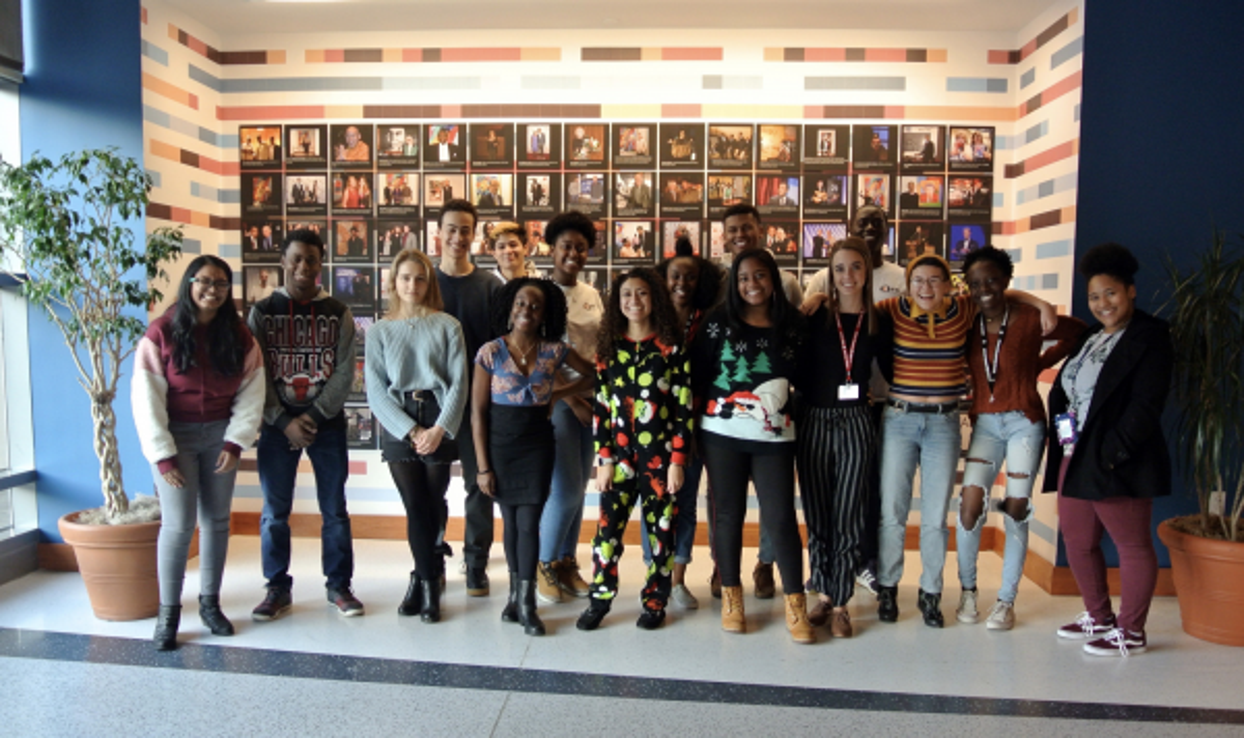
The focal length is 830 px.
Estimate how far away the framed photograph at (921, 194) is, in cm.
491.4
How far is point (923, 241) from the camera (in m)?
4.926
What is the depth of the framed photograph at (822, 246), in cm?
496.1
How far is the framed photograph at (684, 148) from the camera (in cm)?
493.4
